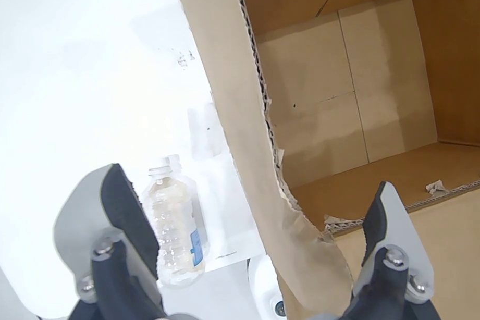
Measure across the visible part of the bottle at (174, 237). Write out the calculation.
Physical size ≈ 19.3 cm
Opposite edges: (160, 159), (184, 286)
Size in pixels = sqrt((184 - 160)^2 + (286 - 159)^2) = 129 px
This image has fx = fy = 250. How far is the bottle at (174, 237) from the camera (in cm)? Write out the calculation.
Depth = focal length * physical size / size in pixels = 250 * 19.3 / 129 = 37.4 cm
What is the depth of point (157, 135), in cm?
36.1
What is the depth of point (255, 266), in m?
0.768
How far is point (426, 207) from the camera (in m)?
0.211
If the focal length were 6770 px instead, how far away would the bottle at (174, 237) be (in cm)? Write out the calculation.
Depth = focal length * physical size / size in pixels = 6770 * 19.3 / 129 = 1012.9 cm
